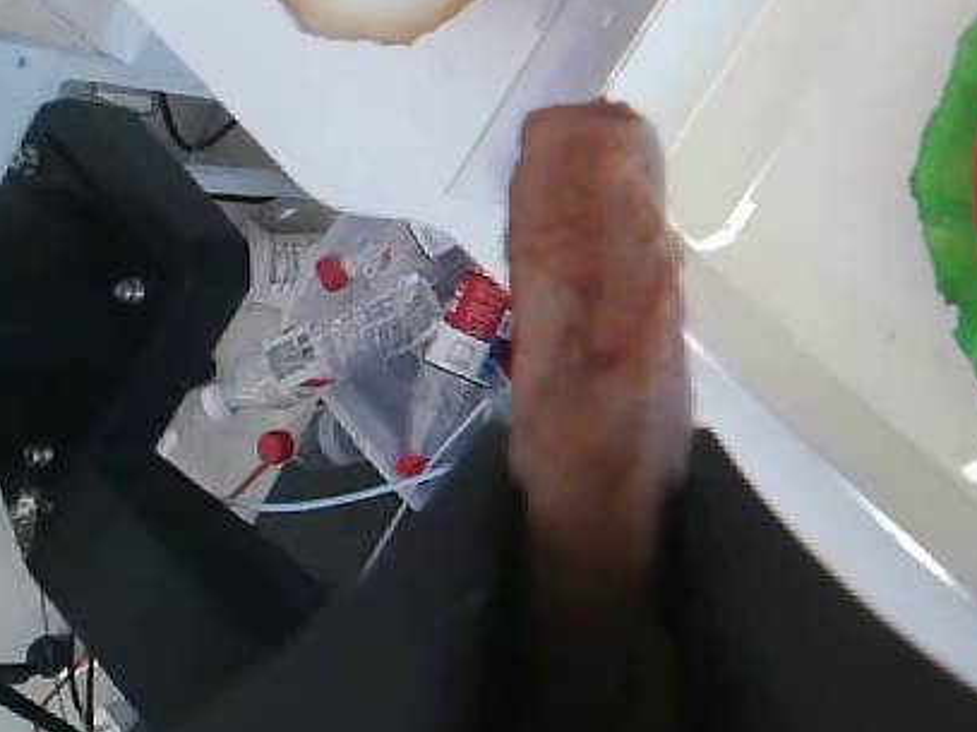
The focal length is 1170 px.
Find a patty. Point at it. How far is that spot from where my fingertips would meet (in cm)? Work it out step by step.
Where the fingertips would meet: pixel (593, 587), depth ~ 11.9 cm
Patty: pixel (594, 301), depth ~ 10.2 cm
Ahead = object depth - fingertip depth = 10.2 - 11.9 = -1.7 cm
Right of the fingertips ~ 0.0 cm
Down from the fingertips ~ -3.0 cm
Distance = sqrt(ahead**2 + right**2 + down**2) = sqrt((-1.7)**2 + 0.0**2 + (-3.0)**2) = 3.4 cm
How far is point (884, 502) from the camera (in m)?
0.254
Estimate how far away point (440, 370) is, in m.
1.149
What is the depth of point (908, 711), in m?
0.069
